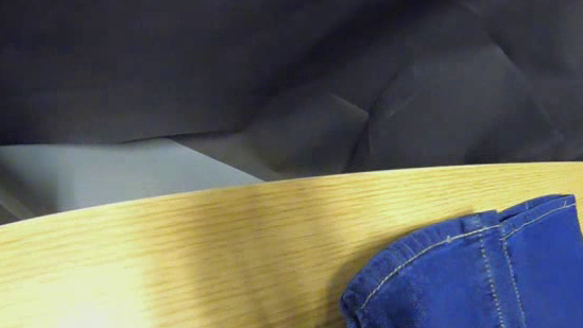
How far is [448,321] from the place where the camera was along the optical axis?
15.6cm

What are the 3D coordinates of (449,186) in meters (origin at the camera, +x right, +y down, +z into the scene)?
(0.111, 0.016, 0.221)

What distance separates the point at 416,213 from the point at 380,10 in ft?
1.528

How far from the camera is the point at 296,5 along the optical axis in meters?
0.504

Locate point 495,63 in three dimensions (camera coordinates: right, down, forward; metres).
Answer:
(0.354, -0.237, 0.535)

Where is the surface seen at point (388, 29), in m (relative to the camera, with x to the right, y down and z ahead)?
(0.149, -0.285, 0.563)

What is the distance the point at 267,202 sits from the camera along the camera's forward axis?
0.541 ft

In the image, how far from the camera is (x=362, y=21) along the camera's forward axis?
54.5 cm

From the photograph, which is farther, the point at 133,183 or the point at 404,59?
the point at 133,183

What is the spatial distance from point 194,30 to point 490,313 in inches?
23.61

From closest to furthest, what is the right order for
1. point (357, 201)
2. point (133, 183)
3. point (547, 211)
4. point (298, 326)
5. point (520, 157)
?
1. point (298, 326)
2. point (357, 201)
3. point (547, 211)
4. point (520, 157)
5. point (133, 183)

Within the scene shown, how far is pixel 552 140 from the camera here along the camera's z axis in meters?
0.518

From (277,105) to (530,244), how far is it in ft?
2.231

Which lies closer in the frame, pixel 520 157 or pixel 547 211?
pixel 547 211

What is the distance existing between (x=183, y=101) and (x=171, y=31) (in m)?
0.246

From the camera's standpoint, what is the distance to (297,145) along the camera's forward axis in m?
0.948

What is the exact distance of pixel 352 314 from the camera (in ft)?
0.456

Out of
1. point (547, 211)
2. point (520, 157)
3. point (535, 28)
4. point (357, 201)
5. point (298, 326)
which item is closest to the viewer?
point (298, 326)

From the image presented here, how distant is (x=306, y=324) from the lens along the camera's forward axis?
142 mm

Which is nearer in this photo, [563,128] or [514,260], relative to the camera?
[514,260]

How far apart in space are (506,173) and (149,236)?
283mm

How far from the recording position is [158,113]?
77.8cm

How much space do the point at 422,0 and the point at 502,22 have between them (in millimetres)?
154
